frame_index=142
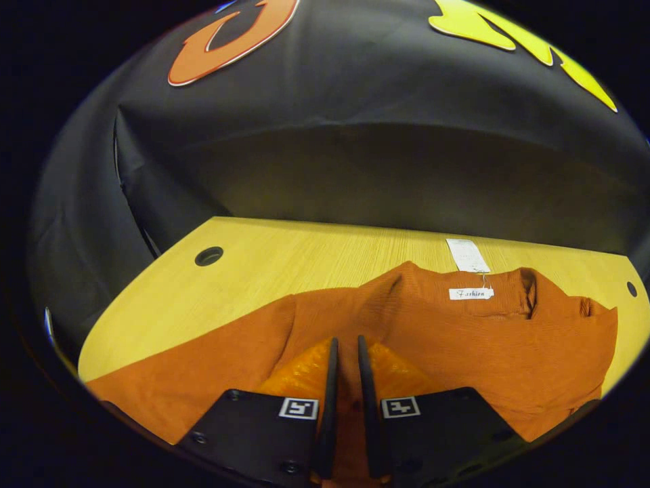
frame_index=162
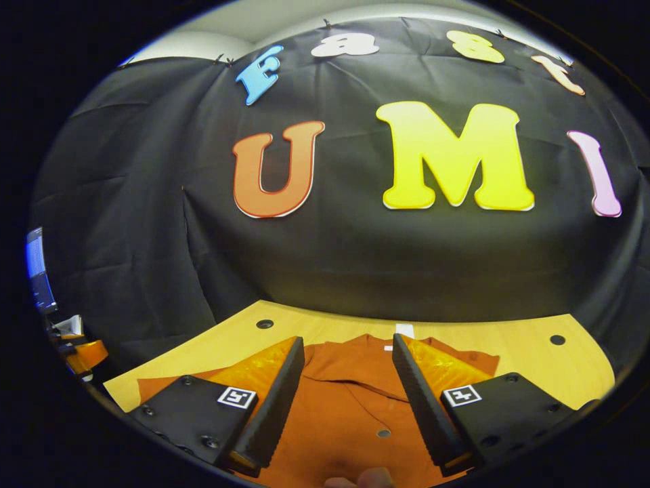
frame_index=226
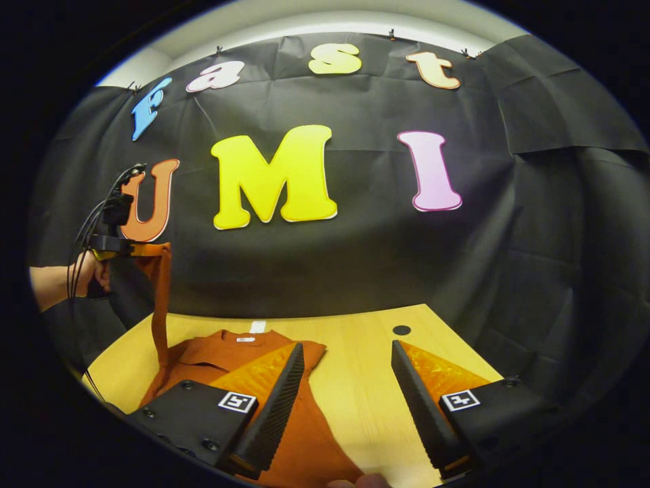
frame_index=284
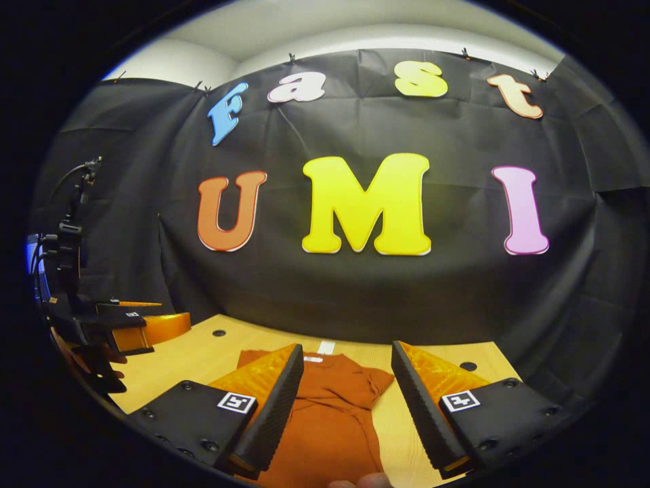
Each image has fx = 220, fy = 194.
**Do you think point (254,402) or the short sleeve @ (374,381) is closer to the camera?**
point (254,402)

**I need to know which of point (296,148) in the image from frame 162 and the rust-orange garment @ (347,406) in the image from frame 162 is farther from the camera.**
point (296,148) in the image from frame 162

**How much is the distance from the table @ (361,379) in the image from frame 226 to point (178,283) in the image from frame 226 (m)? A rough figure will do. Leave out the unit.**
0.67

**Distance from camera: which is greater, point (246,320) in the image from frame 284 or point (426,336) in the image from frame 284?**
point (246,320) in the image from frame 284

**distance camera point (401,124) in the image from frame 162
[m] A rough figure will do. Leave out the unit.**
0.43

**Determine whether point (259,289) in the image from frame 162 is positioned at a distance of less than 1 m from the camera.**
yes

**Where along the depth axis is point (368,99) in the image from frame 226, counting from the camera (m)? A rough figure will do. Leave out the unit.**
0.57

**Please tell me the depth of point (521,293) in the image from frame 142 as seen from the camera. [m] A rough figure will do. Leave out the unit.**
0.18

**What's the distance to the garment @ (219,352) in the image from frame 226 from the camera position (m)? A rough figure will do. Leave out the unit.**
0.48

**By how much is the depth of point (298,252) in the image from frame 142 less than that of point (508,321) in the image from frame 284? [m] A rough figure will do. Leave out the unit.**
0.15

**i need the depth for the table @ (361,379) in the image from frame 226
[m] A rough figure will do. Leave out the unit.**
0.38

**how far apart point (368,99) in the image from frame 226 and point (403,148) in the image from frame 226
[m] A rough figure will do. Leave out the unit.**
0.24

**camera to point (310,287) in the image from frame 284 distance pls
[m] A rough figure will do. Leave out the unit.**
0.65

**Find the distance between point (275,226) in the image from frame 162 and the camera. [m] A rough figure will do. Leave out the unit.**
0.60

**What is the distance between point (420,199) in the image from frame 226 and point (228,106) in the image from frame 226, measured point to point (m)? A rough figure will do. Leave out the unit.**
0.74

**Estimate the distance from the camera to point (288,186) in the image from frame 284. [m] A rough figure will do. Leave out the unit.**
0.65

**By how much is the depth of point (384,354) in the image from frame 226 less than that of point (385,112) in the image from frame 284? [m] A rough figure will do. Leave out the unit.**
0.12

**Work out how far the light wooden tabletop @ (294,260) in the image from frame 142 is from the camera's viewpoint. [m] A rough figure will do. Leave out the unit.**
0.31

